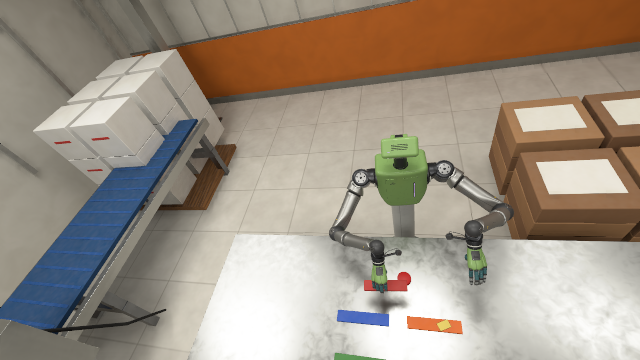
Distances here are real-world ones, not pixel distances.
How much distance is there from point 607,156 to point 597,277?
3.108 ft

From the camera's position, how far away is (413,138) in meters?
1.44

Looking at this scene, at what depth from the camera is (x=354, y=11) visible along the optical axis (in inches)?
154.16

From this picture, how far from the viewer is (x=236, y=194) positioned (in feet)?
12.21

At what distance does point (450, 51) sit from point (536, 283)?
3.54 meters

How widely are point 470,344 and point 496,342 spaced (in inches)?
4.58

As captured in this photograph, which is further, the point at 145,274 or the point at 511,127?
the point at 145,274

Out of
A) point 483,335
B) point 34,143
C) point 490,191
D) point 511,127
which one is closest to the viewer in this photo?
point 483,335

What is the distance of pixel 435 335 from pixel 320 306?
61.8cm

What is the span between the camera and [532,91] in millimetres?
3667

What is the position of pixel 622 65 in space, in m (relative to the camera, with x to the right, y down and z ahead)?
(3.656, -1.384, 3.591)

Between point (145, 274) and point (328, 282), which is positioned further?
point (145, 274)

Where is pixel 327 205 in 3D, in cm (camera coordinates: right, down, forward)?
(8.2, 28.0, 326.2)

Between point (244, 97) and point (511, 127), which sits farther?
point (244, 97)

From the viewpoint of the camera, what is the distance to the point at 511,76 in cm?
394.8

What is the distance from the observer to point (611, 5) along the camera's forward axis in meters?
3.44

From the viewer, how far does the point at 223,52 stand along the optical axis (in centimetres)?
468.4

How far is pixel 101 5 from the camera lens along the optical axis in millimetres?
4420

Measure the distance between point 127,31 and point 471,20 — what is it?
5.12 metres

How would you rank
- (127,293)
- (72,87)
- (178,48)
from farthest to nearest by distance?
(178,48) > (72,87) > (127,293)

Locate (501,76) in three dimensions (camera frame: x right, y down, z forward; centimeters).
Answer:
(244.2, -139.2, 399.7)

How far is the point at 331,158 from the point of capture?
373.9 cm

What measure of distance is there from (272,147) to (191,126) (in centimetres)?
110.6
